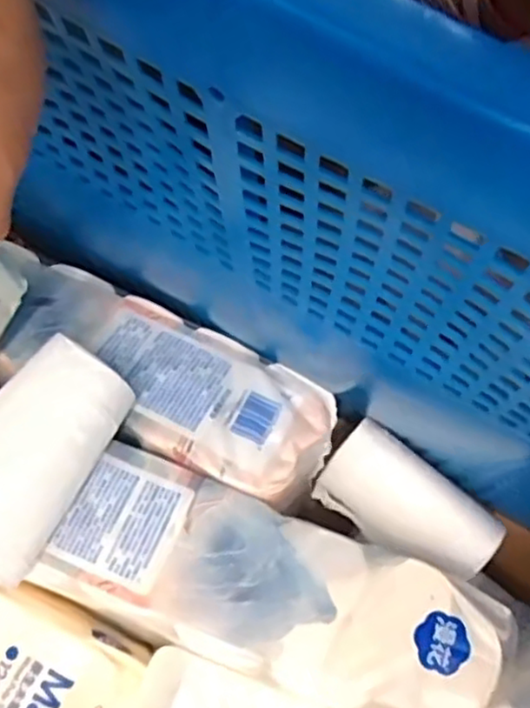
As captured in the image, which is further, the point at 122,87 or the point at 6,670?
the point at 6,670

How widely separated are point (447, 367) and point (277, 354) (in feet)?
0.693

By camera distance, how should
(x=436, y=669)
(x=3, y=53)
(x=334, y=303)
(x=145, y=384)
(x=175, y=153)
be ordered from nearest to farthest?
(x=3, y=53), (x=175, y=153), (x=334, y=303), (x=436, y=669), (x=145, y=384)

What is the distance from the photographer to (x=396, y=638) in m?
0.409

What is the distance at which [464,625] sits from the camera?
0.413 m

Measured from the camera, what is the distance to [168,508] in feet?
1.445

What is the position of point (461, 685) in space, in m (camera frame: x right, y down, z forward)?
(0.116, 0.194, 0.402)

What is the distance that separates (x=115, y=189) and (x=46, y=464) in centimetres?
16.8

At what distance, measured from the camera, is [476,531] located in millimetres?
476

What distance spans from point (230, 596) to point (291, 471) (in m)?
0.083

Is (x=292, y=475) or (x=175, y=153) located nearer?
(x=175, y=153)

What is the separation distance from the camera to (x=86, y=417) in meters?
0.414

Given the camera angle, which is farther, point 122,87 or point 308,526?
point 308,526

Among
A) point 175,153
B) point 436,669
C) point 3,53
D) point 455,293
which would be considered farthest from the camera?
point 436,669

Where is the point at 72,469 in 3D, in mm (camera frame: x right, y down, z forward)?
(-113, 68, 415)

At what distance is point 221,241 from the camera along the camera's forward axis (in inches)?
12.02

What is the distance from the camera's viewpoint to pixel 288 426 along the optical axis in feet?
1.501

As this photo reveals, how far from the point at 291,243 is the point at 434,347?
0.075 meters

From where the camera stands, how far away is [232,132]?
211mm

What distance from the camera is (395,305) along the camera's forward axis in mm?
273

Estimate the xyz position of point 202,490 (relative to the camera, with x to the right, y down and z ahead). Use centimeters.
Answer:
(-4.0, 8.7, 44.6)

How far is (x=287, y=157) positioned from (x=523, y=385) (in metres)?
0.129

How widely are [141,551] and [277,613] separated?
0.298ft
